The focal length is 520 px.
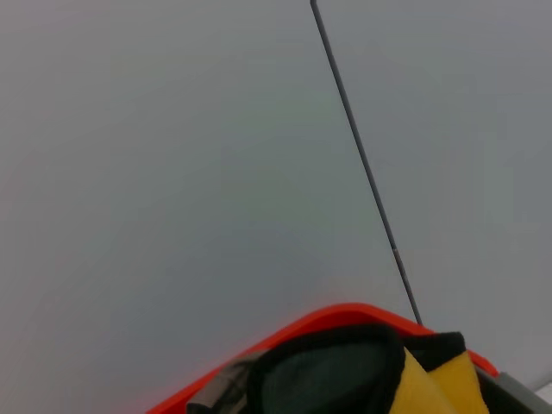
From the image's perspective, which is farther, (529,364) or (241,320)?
(529,364)

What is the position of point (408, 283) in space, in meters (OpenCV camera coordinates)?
(0.118, 0.064, 0.450)

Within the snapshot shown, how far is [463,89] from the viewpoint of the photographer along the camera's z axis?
42.4 centimetres

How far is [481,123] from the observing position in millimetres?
437

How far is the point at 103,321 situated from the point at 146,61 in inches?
7.15

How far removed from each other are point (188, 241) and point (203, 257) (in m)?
0.02

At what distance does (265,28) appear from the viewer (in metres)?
0.36

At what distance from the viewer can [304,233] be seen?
0.41 metres

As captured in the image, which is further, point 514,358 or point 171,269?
point 514,358

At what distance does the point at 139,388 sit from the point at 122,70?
23.0cm

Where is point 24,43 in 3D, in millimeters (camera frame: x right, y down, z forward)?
(-148, -100, 320)

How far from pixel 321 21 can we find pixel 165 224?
0.18 metres

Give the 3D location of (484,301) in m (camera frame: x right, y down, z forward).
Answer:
(0.196, 0.085, 0.485)

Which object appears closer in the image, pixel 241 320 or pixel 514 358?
pixel 241 320

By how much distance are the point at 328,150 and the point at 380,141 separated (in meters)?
0.04

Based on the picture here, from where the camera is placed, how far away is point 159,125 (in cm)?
35.5

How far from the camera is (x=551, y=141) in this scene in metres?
0.46

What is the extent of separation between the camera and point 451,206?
44.7cm

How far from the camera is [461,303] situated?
0.48m

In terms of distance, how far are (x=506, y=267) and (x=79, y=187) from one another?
37.3 cm

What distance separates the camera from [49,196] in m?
0.34
